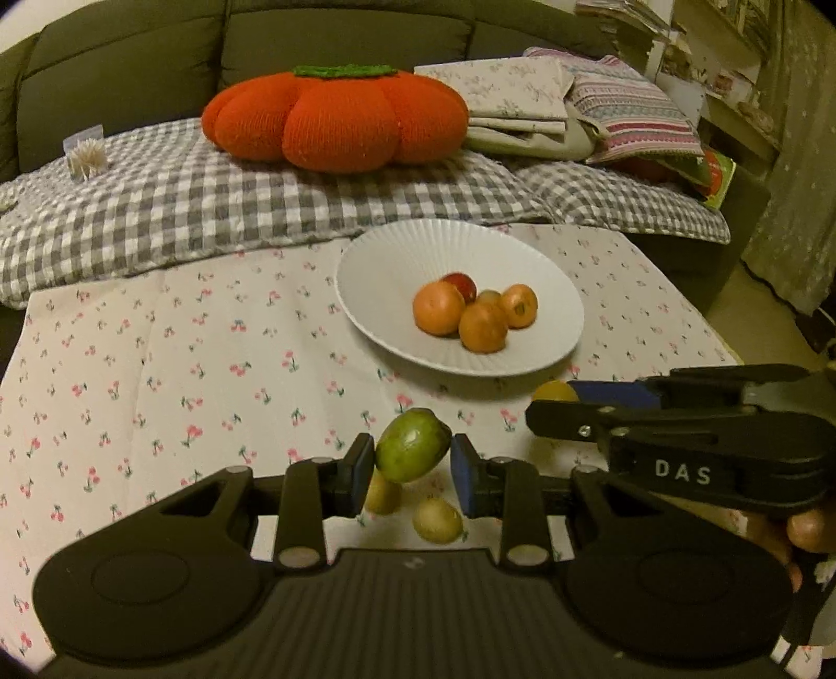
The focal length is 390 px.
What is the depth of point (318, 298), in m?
0.339
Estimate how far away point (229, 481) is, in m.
0.087
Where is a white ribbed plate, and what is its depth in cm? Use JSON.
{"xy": [381, 271], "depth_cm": 33.9}
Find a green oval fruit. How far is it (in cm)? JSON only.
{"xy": [413, 445], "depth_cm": 14.4}
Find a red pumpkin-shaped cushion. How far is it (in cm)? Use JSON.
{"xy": [334, 117], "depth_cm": 34.6}
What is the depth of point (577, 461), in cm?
25.0
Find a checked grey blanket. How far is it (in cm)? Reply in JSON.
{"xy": [209, 198], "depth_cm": 35.6}
